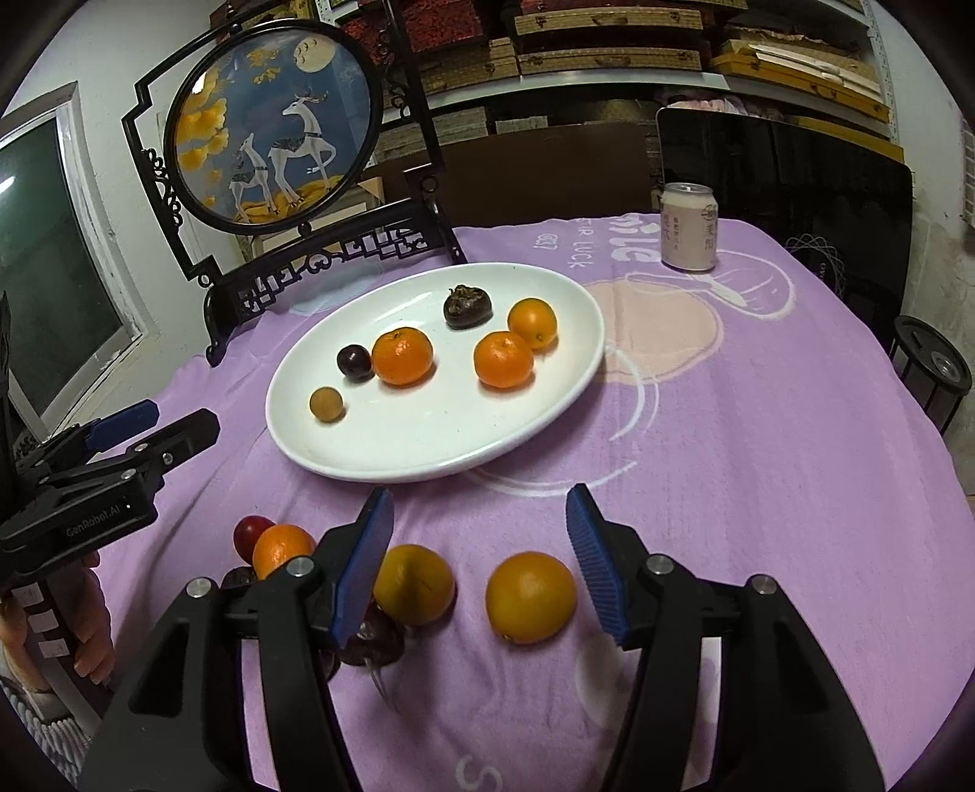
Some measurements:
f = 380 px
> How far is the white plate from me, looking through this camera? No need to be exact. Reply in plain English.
I'd say 0.23m.
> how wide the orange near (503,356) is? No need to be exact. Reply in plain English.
Maybe 0.04m.
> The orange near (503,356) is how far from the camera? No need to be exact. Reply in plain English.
That's 0.23m.
